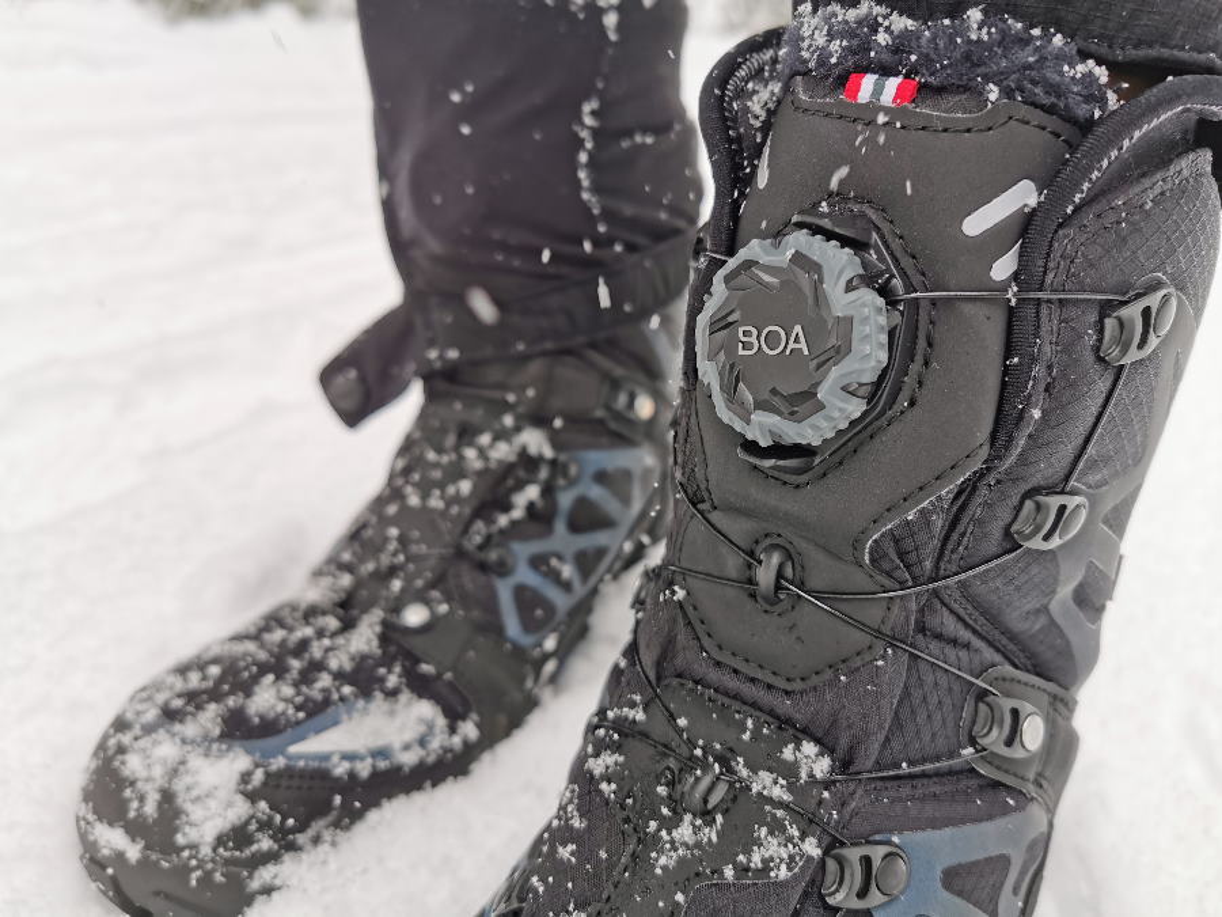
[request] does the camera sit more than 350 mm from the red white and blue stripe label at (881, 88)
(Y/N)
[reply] N
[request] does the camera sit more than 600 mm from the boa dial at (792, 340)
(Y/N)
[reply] N
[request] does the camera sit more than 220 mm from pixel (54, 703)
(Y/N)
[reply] Y
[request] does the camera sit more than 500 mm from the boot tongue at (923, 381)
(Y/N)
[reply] N
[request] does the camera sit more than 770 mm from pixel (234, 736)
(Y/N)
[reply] N
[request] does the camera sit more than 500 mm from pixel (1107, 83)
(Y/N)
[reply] N
